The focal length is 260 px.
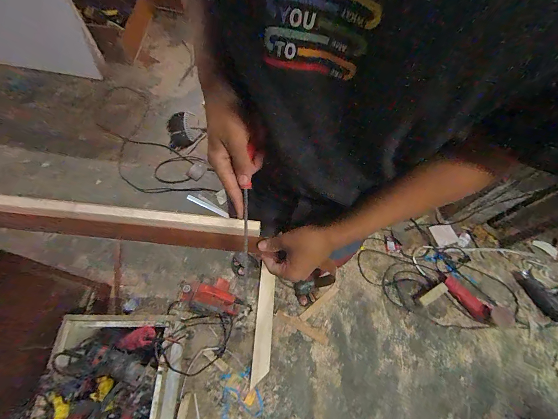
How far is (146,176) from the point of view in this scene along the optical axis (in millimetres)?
1533

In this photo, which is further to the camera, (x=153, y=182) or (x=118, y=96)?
(x=118, y=96)

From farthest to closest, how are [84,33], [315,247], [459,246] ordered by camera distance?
[84,33] > [459,246] > [315,247]

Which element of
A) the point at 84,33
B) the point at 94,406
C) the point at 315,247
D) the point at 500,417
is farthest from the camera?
the point at 84,33

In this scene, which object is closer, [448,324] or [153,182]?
[448,324]

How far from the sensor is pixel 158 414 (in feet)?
2.761

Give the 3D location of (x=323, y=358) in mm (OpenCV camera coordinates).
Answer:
(198, 658, 1170)

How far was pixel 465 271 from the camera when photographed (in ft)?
4.600

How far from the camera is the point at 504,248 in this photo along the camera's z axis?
1.447 meters

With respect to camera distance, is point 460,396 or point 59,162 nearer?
point 460,396

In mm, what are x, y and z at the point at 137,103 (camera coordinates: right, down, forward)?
(-929, -697, 1740)

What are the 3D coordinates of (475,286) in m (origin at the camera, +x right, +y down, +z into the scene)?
(1.012, 0.398, 1.365)

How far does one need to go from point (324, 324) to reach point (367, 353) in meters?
0.222

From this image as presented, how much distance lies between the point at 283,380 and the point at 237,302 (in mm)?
368

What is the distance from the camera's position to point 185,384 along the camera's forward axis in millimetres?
1074

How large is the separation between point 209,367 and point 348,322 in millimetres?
648

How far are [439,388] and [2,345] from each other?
5.417 feet

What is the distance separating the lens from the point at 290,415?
1.060 metres

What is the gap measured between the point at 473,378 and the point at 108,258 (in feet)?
5.892

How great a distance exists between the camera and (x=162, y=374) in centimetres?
87.0

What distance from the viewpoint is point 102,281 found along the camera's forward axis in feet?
4.060

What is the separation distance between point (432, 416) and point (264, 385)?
71.4 centimetres

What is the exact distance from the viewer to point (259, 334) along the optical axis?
116.3 centimetres
